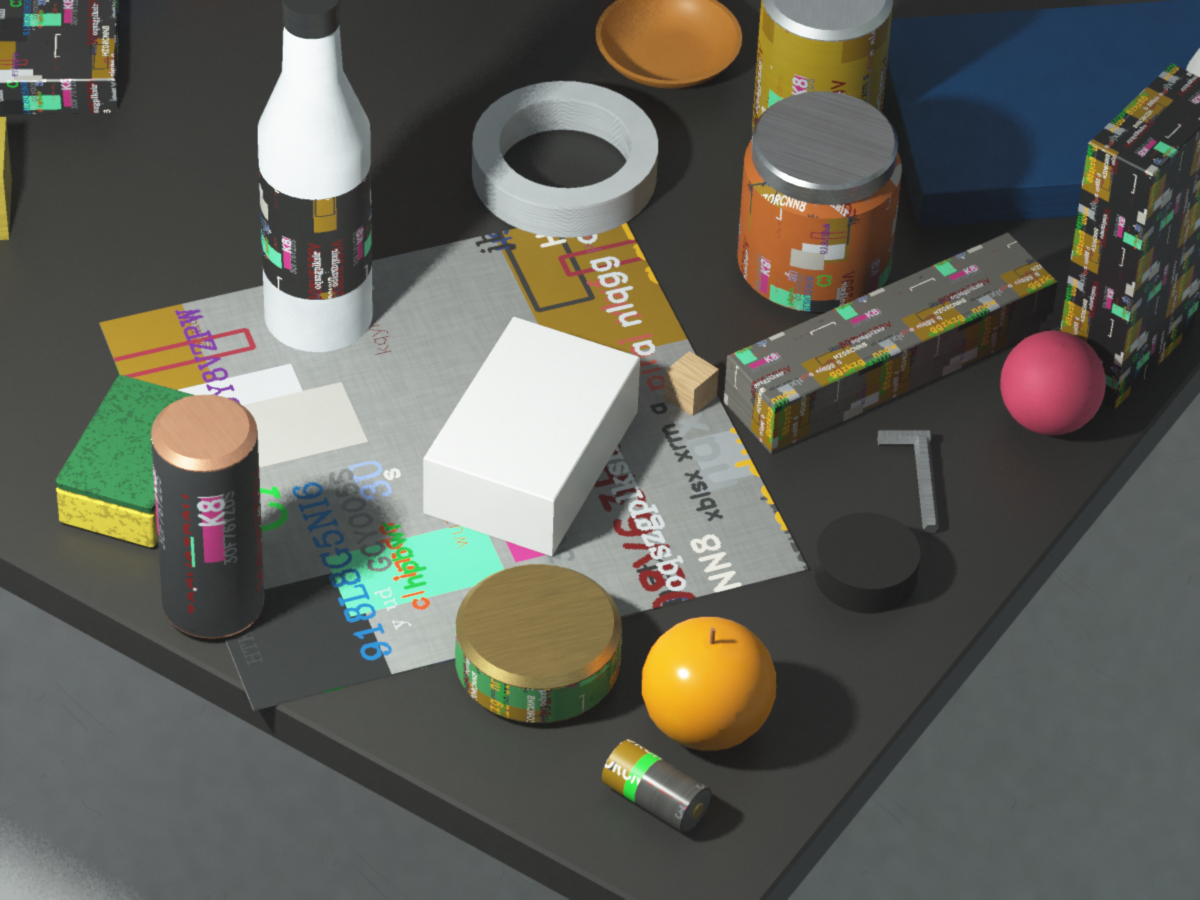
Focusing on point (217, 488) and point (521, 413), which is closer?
point (217, 488)

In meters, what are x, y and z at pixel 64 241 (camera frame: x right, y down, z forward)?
(-0.302, -0.118, 2.465)

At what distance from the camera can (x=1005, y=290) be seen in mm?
2406

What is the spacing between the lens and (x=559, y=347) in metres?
2.35

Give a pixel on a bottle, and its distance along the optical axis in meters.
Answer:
(315, 189), 2.319 meters

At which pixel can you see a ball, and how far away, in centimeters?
(1052, 383), 234.1 centimeters

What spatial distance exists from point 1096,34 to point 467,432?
0.51m

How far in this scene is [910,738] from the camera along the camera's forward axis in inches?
88.68

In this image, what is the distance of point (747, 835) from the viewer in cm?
218.3

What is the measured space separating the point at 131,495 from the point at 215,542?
98mm

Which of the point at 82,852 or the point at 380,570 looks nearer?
the point at 380,570

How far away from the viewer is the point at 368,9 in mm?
2610

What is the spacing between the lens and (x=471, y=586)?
7.517 ft

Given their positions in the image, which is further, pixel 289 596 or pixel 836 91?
pixel 836 91

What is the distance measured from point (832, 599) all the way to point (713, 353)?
0.19m

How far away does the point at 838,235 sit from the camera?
2.39 metres

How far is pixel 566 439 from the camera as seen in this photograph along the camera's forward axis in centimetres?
230.6

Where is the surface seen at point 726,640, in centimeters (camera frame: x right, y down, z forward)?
(6.3, 9.5, 219.0)

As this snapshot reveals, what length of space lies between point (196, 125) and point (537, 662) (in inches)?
19.05
